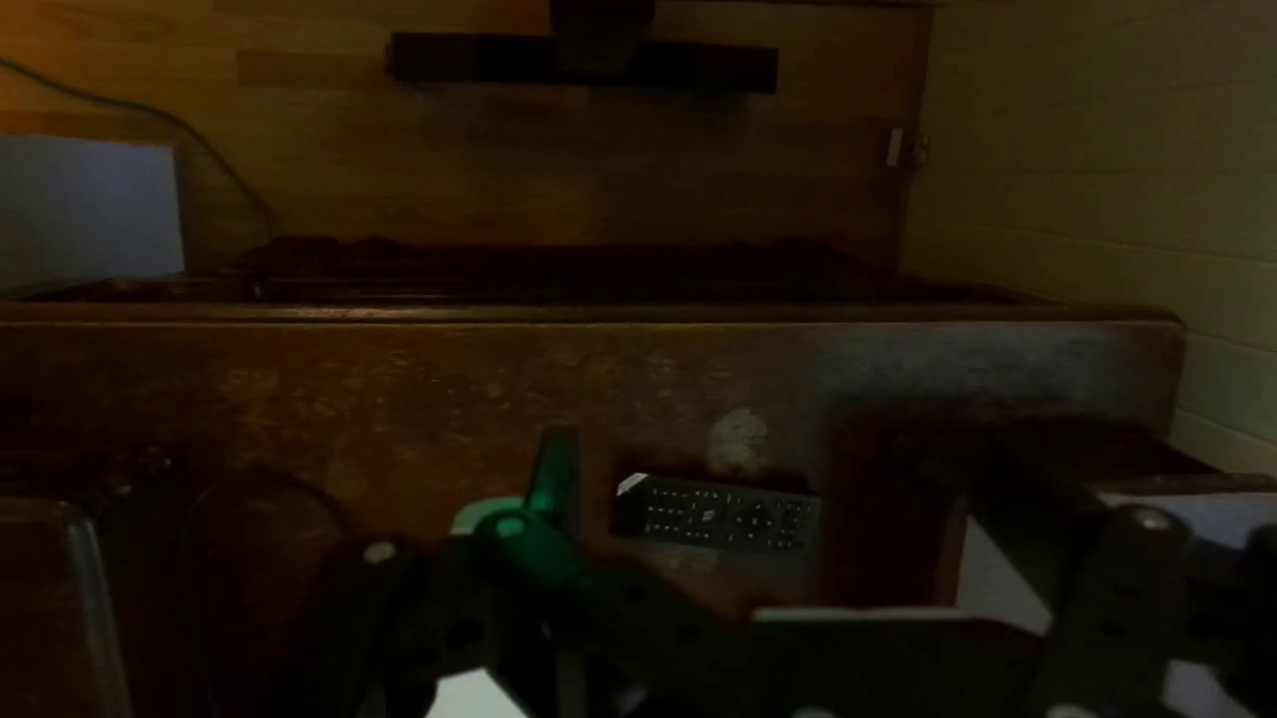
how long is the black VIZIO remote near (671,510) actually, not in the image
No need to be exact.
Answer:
approx. 16 cm
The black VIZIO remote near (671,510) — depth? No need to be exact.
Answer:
approx. 56 cm
